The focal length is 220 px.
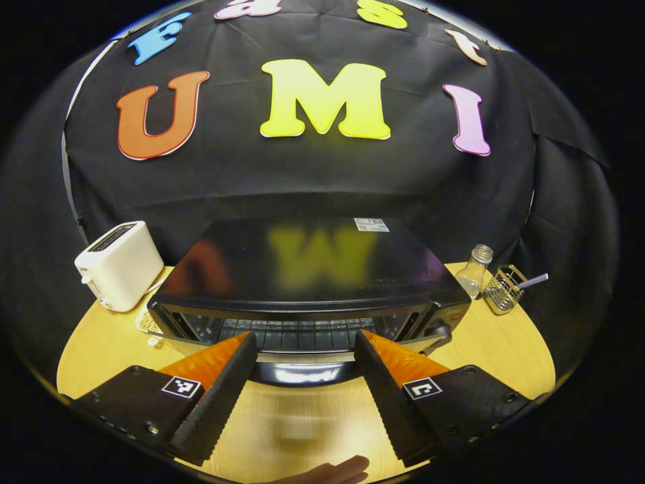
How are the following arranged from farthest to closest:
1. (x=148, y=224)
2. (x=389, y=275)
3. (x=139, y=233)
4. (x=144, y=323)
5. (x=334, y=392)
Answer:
1. (x=148, y=224)
2. (x=139, y=233)
3. (x=144, y=323)
4. (x=334, y=392)
5. (x=389, y=275)

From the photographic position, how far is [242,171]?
455 millimetres

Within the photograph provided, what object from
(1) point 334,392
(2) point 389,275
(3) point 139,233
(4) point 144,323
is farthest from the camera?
(3) point 139,233

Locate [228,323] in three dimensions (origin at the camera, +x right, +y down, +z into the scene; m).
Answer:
(-0.143, 0.142, 0.283)

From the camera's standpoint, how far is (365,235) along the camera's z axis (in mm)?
272

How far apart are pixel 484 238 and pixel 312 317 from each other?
2.413ft

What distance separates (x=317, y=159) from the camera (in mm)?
472

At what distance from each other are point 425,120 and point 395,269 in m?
0.506

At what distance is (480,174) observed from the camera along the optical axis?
495 millimetres

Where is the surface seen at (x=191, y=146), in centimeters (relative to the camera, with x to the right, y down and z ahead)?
(-31.2, -26.7, 40.1)

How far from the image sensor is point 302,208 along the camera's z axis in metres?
0.515

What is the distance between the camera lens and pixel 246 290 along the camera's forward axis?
17.1 cm

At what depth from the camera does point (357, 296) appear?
0.172m

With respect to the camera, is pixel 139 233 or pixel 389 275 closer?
pixel 389 275

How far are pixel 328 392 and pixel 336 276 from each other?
8.05 inches

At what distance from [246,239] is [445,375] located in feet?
0.829

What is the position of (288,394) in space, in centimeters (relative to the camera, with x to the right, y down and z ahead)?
(-4.3, 24.0, 22.4)

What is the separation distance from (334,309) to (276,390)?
0.204 m

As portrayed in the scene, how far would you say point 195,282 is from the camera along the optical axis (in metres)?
0.174

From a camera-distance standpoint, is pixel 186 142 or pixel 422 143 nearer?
pixel 186 142

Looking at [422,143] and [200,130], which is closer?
[200,130]

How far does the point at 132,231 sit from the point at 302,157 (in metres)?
0.441

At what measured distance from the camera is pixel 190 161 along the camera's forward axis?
41.7cm
